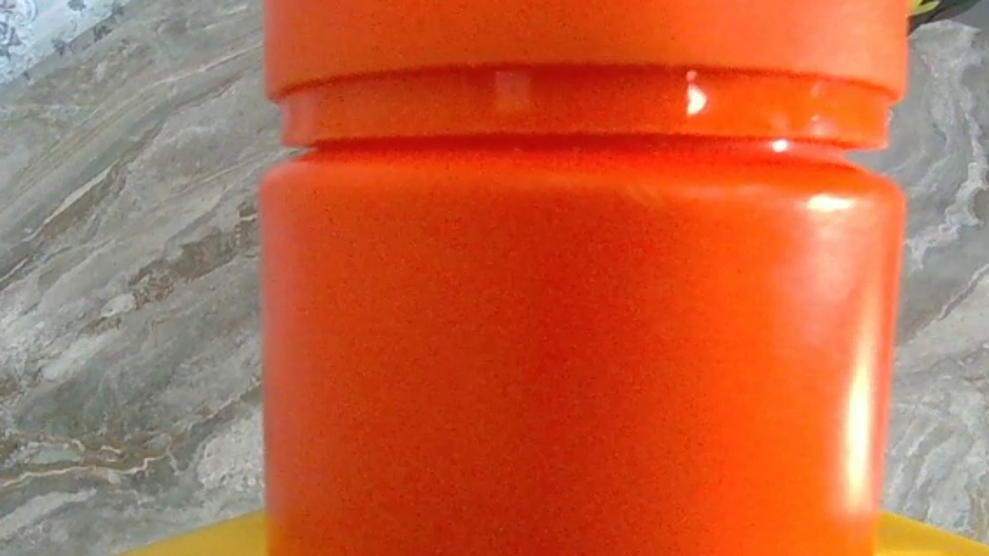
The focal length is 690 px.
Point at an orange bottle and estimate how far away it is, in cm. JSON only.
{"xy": [582, 259], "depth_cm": 4.7}
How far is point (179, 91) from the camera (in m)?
0.465
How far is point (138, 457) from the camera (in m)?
0.319
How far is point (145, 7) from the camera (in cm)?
52.0
